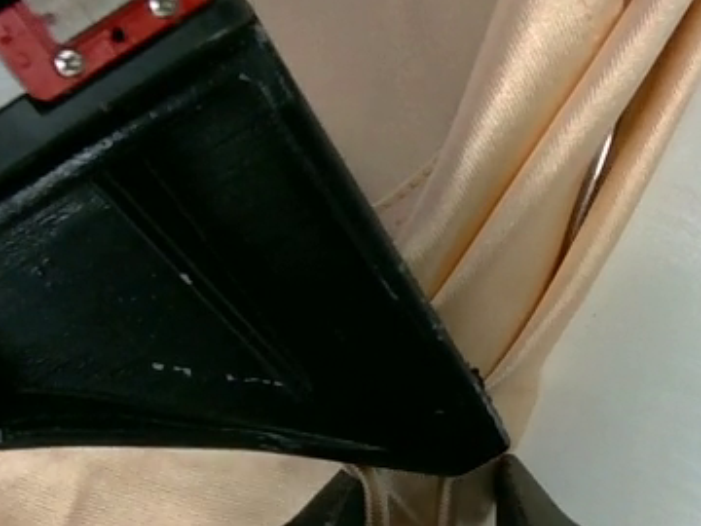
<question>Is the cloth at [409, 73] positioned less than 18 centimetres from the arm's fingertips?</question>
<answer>yes</answer>
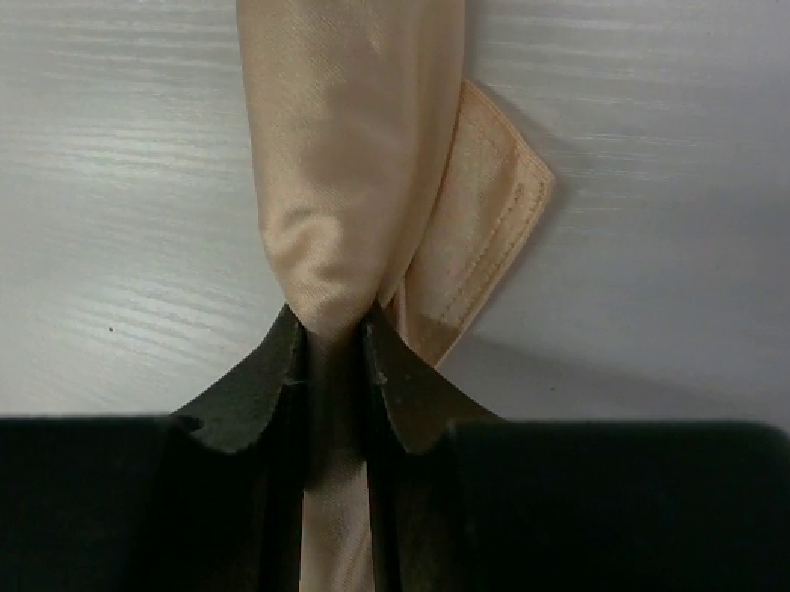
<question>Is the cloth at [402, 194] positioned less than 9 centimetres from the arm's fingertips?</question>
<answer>yes</answer>
